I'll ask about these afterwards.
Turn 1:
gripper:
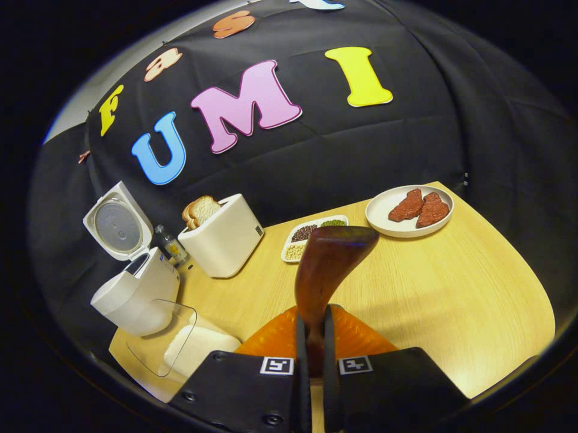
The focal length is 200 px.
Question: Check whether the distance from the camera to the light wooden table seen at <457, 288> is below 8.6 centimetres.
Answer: nope

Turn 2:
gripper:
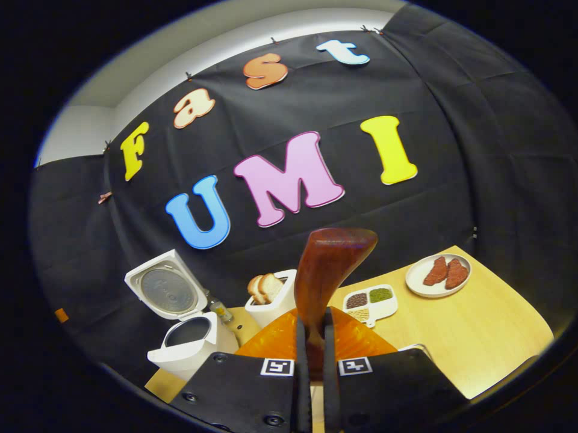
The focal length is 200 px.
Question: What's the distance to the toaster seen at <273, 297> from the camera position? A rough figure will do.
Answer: From the viewpoint of this photo, the toaster seen at <273, 297> is 48 centimetres away.

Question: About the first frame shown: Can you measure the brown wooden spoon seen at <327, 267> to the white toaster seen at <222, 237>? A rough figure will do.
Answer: The white toaster seen at <222, 237> lies at a distance from the brown wooden spoon seen at <327, 267> of about 41 centimetres.

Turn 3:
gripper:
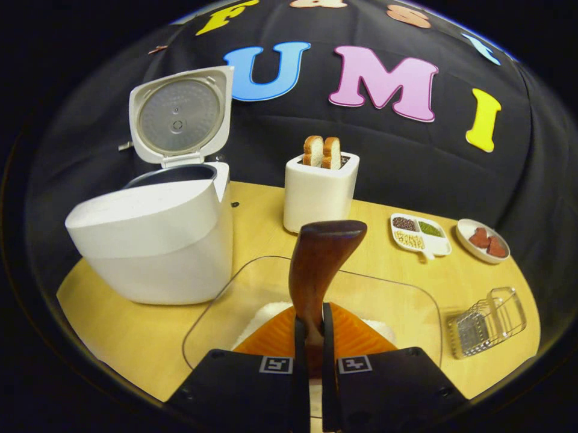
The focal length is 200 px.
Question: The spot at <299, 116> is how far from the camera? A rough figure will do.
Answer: The camera sees the spot at <299, 116> at a depth of 58 centimetres.

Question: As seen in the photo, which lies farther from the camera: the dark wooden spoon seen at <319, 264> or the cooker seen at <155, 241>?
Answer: Checking the dark wooden spoon seen at <319, 264> against the cooker seen at <155, 241>, the farther from the camera turns out to be the cooker.

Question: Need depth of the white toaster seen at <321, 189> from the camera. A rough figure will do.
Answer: The white toaster seen at <321, 189> appears at a camera distance of 33 centimetres.

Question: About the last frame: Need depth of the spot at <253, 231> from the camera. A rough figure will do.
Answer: The depth at the spot at <253, 231> is 43 centimetres.

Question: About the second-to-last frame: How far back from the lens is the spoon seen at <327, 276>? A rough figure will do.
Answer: Relative to the camera, the spoon seen at <327, 276> sits at a depth of 9 centimetres.

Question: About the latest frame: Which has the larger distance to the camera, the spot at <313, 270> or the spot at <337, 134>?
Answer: Out of the spot at <313, 270> and the spot at <337, 134>, the one further from the camera is the spot at <337, 134>.

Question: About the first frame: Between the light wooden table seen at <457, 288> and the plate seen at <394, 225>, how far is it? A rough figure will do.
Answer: The real-world distance between the plate seen at <394, 225> and the light wooden table seen at <457, 288> is approximately 21 centimetres.

